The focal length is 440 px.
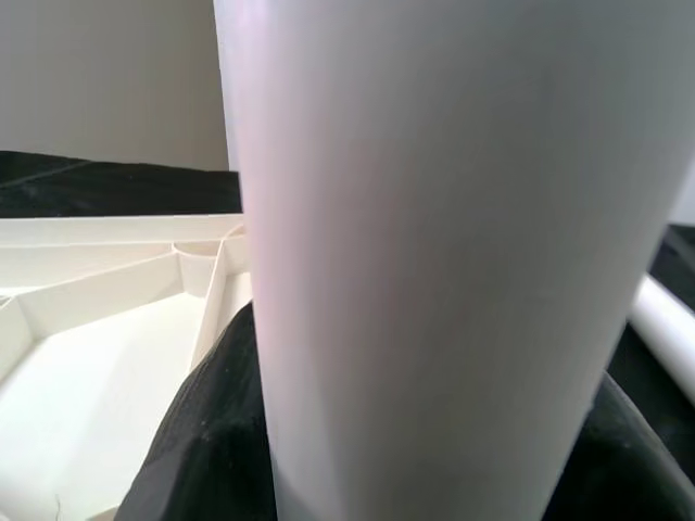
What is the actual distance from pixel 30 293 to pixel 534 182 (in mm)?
295

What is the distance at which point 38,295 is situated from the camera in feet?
0.843

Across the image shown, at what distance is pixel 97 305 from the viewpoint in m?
0.269

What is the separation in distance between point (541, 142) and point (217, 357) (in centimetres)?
5.1

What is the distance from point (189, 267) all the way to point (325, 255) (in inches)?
10.60

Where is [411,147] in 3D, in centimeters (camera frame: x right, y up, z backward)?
(0.6, 1.1, -4.5)

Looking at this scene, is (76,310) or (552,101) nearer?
(552,101)

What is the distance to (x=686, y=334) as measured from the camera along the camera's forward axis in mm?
224

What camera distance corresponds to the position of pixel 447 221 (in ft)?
0.155

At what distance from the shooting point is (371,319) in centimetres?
5.3

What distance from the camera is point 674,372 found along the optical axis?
8.63 inches

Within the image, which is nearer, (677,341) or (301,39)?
(301,39)

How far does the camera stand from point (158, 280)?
0.956ft

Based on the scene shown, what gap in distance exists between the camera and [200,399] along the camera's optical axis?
0.060 meters

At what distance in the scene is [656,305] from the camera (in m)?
0.255

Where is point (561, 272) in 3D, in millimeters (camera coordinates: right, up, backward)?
(24, -2, -50)

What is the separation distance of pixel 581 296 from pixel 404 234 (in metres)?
0.023

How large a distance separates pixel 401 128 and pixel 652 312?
273 mm

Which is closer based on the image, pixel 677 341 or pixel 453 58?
pixel 453 58

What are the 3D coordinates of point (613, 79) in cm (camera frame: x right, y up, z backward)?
(2.5, 1.7, -4.1)
